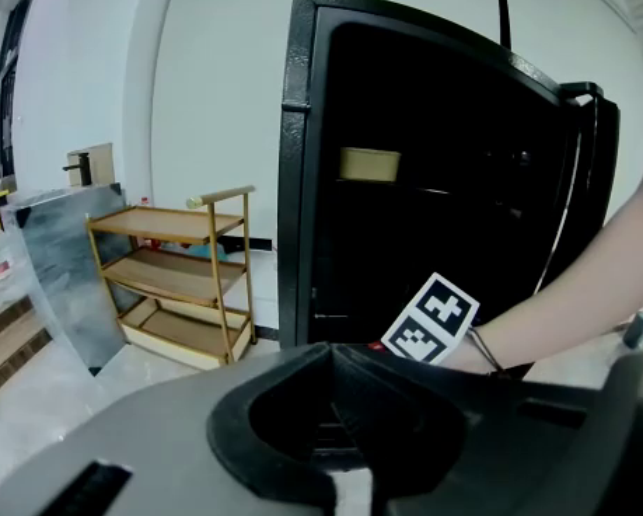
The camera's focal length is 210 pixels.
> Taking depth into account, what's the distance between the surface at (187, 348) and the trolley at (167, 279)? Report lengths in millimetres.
304
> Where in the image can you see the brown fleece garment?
Not in this picture
